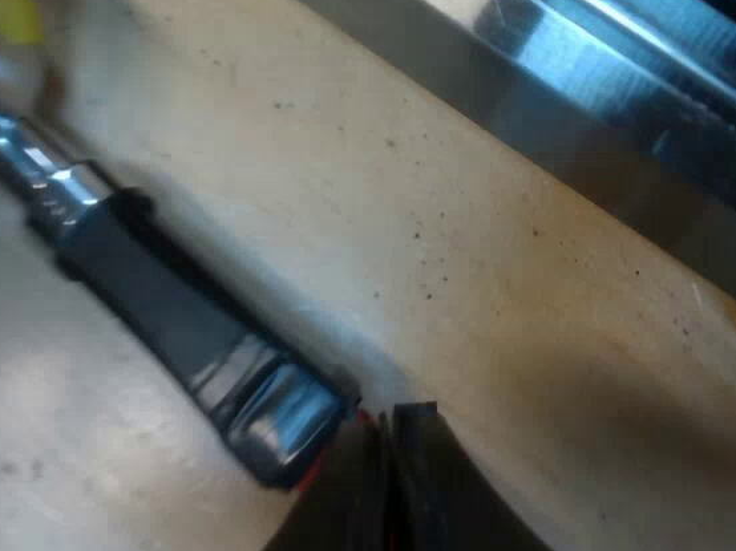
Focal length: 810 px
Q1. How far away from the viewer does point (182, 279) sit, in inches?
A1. 6.6 in

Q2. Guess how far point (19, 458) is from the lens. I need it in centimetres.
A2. 19.0 cm

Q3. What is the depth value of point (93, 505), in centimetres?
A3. 18.8 cm

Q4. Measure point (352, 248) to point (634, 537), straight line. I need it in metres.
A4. 0.092 m

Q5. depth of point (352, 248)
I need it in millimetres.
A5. 192 mm

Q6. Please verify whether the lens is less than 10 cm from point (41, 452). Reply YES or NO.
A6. NO

